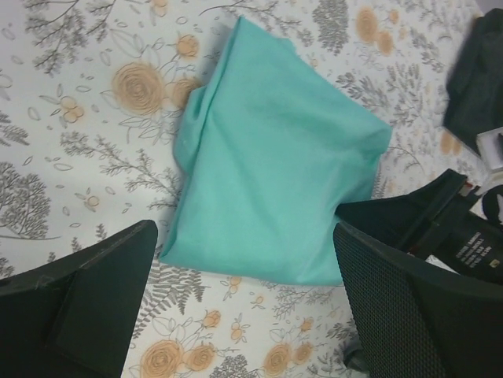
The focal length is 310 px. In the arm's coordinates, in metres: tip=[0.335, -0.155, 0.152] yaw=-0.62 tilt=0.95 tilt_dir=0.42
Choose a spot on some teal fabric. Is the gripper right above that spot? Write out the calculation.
Teal fabric: pixel (275, 149)
Where the gripper would land: (152, 200)
Gap right in the image: about 0.115 m
Gap up in the image: about 0.044 m
Image right, in the arm's axes = (cos(yaw), sin(yaw)) = (cos(-0.62), sin(-0.62)) = (0.814, -0.581)
Image up, in the arm's axes = (-sin(yaw), cos(yaw)) = (0.581, 0.814)
Move = gap right * image right + gap up * image up = 0.115 * (0.814, -0.581) + 0.044 * (0.581, 0.814) = (0.119, -0.031) m
Target = tip + move = (0.335, -0.155) + (0.119, -0.031) = (0.454, -0.186) m
Length of the move = sqrt(0.119^2 + (-0.031)^2) = 0.123 m
Lined up (within 0.02 m)? 0.123 >= 0.02, so no
